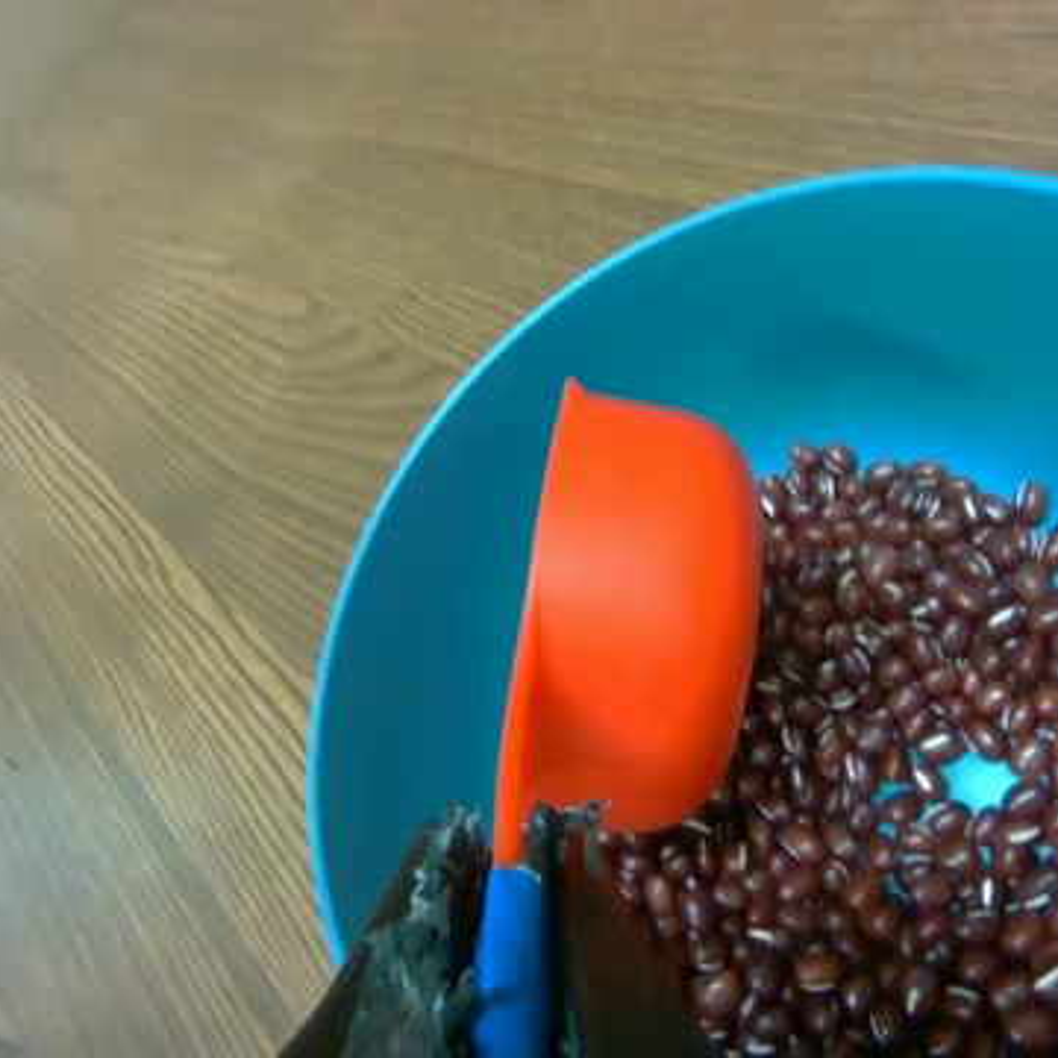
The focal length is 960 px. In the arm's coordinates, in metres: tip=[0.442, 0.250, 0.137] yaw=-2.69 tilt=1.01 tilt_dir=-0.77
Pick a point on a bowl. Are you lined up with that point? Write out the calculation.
Bowl: at (439, 515)
Going straight down, the gripper lands at: (776, 942)
Error right in the picture ~ -0.054 m
Error up in the picture ~ 0.082 m
Picture right, in the arm's axes = (cos(yaw), sin(yaw)) = (cos(-2.69), sin(-2.69)) = (-0.900, -0.436)
Picture up, in the arm's axes = (-sin(yaw), cos(yaw)) = (0.436, -0.900)
Move = error right * picture right + error up * picture up = -0.054 * (-0.900, -0.436) + 0.082 * (0.436, -0.900) = (0.084, -0.050) m
Target = tip + move = (0.442, 0.250) + (0.084, -0.050) = (0.526, 0.200) m
Length of the move = sqrt(0.084**2 + (-0.050)**2) = 0.098 m
Lined up (within 0.02 m)? 0.098 >= 0.02, so no
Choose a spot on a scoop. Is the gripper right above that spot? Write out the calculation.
Scoop: at (627, 615)
Going straight down, the gripper lands at: (776, 942)
Error right in the picture ~ 0.008 m, after correcting for the viewing angle (in raw pixels, the point is left of the landing spot)
Error up in the picture ~ 0.030 m
Picture right, in the arm's axes = (cos(yaw), sin(yaw)) = (cos(-2.69), sin(-2.69)) = (-0.900, -0.436)
Picture up, in the arm's axes = (-sin(yaw), cos(yaw)) = (0.436, -0.900)
Move = error right * picture right + error up * picture up = 0.008 * (-0.900, -0.436) + 0.030 * (0.436, -0.900) = (0.006, -0.030) m
Target = tip + move = (0.442, 0.250) + (0.006, -0.030) = (0.448, 0.220) m
Length of the move = sqrt(0.006**2 + (-0.030)**2) = 0.031 m
Lined up (within 0.02 m)? 0.031 >= 0.02, so no
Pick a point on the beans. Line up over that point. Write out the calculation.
Beans: at (1012, 794)
Going straight down, the gripper lands at: (776, 942)
Error right in the picture ~ 0.040 m
Error up in the picture ~ 0.023 m
Picture right, in the arm's axes = (cos(yaw), sin(yaw)) = (cos(-2.69), sin(-2.69)) = (-0.900, -0.436)
Picture up, in the arm's axes = (-sin(yaw), cos(yaw)) = (0.436, -0.900)
Move = error right * picture right + error up * picture up = 0.040 * (-0.900, -0.436) + 0.023 * (0.436, -0.900) = (-0.026, -0.038) m
Target = tip + move = (0.442, 0.250) + (-0.026, -0.038) = (0.416, 0.212) m
Length of the move = sqrt((-0.026)**2 + (-0.038)**2) = 0.046 m
Already lined up (within 0.02 m)? 0.046 >= 0.02, so no
